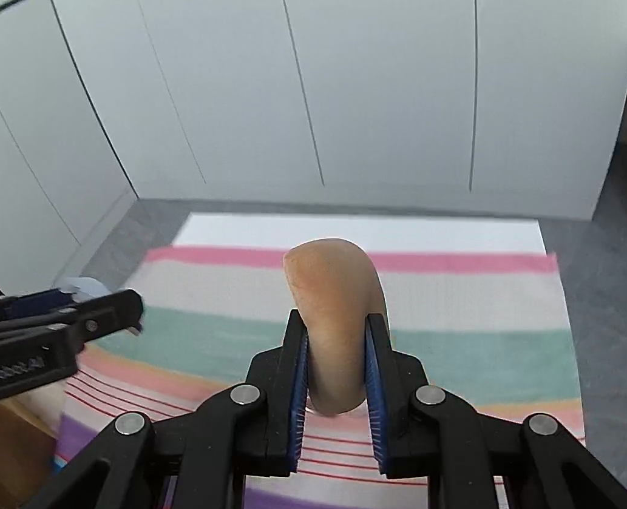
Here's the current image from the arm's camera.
What's the depth to point (346, 75) (inches)? A rough figure will do. Leave out the unit.
36
What distance separates point (585, 271) from the camera (inches)? A rough figure will do. Leave out the unit.
34
which one is more distant point (524, 14) or point (396, 85)
point (396, 85)
Along the viewing direction, how far away is point (335, 148) (inches)? A rough figure will do. Leave out the unit.
43
